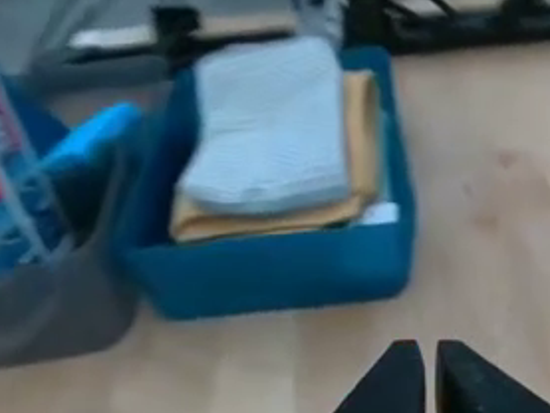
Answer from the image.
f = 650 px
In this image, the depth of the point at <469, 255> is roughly 42.8 centimetres.
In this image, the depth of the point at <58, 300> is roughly 39.0 centimetres.
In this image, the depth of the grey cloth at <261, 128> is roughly 48.4 centimetres.
